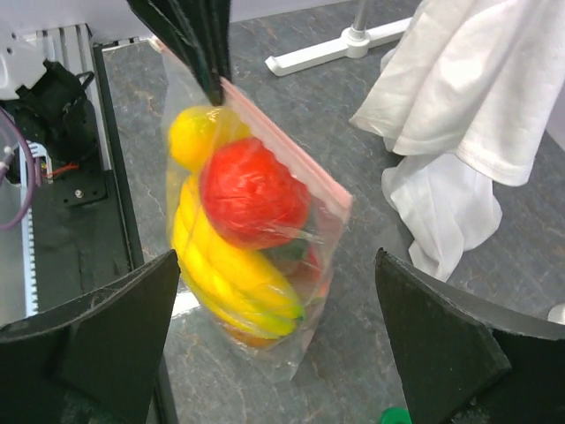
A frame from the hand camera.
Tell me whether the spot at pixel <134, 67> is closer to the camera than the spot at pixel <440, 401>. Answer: No
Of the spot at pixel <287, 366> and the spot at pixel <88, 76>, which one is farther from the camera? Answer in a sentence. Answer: The spot at pixel <88, 76> is further.
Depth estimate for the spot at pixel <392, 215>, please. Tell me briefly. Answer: 510 millimeters.
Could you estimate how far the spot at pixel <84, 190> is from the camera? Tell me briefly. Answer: Somewhere near 494 millimeters.
